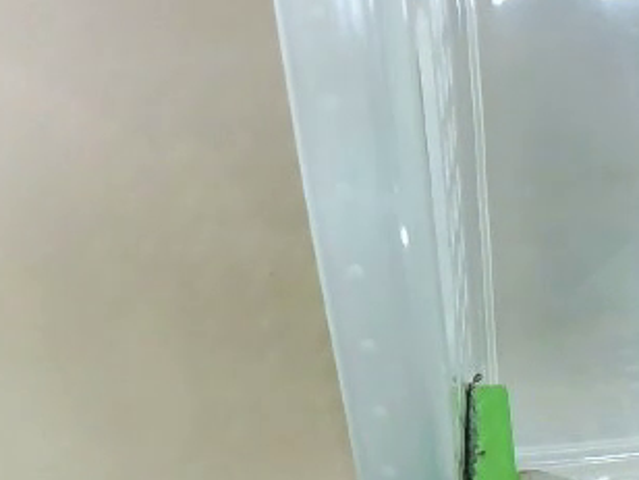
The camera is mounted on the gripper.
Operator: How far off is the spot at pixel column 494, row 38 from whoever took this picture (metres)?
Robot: The spot at pixel column 494, row 38 sits about 0.159m away.
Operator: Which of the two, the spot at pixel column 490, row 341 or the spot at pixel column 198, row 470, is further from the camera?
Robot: It's the spot at pixel column 198, row 470.
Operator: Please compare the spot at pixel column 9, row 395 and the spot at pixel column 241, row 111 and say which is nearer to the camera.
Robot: Going with the spot at pixel column 241, row 111.
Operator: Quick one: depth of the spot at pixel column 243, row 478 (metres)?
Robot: 0.235m from the camera.
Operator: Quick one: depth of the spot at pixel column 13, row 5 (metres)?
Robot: That's 0.182m.
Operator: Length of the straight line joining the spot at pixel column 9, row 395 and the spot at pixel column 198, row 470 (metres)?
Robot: 0.071m or so.
